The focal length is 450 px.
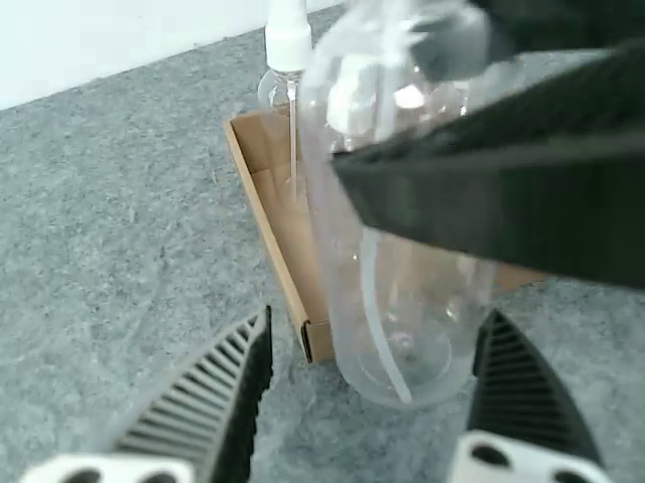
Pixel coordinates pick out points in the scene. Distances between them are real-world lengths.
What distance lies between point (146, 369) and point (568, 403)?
234mm

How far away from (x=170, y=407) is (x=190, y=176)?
0.29 meters

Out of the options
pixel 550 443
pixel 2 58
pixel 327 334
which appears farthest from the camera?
pixel 2 58

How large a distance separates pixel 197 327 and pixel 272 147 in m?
0.12

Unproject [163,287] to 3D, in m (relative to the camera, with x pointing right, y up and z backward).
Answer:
(-0.102, -0.028, -0.296)

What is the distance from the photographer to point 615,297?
26.7 centimetres

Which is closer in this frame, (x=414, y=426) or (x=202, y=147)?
(x=414, y=426)

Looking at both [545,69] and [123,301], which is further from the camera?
[545,69]

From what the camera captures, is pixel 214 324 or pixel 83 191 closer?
pixel 214 324

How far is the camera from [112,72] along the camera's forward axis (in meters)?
0.46

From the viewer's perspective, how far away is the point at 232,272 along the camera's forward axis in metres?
0.30

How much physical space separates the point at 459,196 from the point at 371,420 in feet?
0.69

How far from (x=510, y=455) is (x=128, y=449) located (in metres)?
0.06

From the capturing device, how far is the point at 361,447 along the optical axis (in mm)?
229

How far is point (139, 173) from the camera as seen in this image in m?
0.36

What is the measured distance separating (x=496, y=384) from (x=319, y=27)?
46.5 centimetres

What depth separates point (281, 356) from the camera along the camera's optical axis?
0.26 m

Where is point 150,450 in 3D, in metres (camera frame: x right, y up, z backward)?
(-0.029, -0.035, -0.077)

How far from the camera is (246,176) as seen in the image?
26.9 centimetres

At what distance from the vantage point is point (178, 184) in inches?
13.86

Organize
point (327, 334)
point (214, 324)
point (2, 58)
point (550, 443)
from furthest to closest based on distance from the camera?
point (2, 58), point (214, 324), point (327, 334), point (550, 443)

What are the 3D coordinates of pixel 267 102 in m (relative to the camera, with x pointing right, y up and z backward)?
(-0.029, 0.078, -0.249)

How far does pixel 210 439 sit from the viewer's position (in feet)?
0.27
